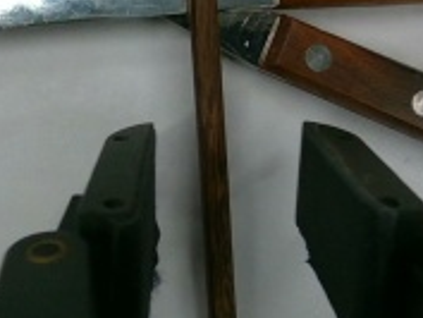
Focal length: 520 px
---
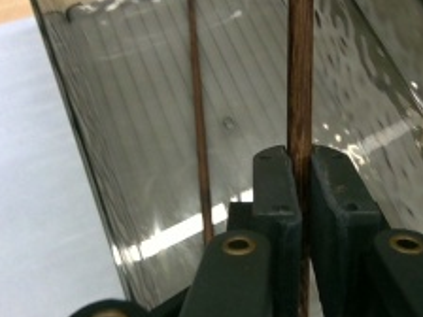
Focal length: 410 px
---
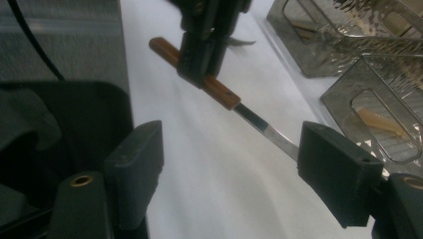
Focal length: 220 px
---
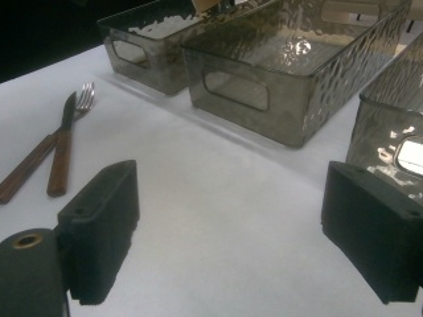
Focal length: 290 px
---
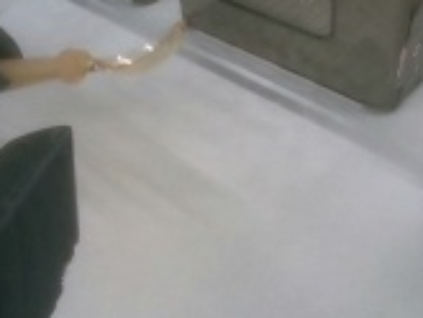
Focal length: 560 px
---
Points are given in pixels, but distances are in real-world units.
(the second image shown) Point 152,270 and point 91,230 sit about 4.3 cm from each other.
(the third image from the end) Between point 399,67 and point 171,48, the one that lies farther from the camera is point 399,67.
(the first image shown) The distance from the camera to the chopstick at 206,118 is 11.3 cm.
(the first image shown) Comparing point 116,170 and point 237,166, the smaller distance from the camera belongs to point 116,170.
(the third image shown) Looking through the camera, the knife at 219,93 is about 17.3 cm away.
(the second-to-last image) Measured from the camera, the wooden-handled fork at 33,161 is 29.5 cm away.
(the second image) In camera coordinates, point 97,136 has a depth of 24.9 cm.
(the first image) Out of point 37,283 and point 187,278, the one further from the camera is point 187,278.
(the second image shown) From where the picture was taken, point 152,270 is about 23.5 cm away.
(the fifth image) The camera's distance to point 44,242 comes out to 8.3 cm.
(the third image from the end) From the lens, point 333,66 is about 31.1 cm away.
